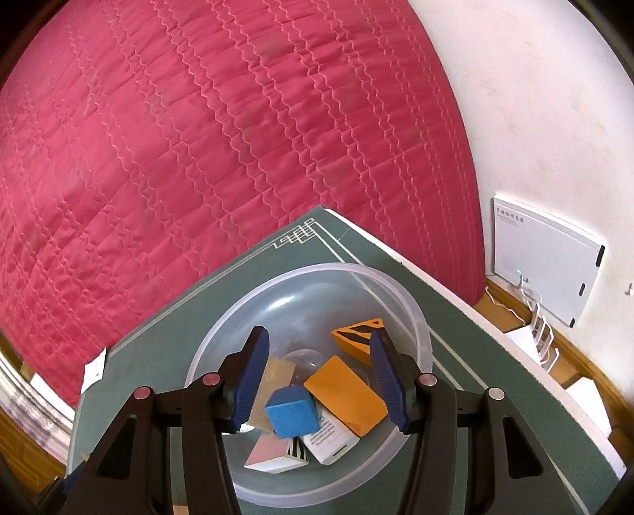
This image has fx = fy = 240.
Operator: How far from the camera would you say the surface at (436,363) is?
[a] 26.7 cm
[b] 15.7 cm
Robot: [b]
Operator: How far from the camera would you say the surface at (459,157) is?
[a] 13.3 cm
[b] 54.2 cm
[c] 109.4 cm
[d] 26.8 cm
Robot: [b]
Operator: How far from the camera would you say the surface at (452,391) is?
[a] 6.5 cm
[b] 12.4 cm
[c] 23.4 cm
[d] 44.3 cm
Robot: [a]
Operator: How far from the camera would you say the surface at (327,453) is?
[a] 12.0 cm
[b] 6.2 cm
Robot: [a]
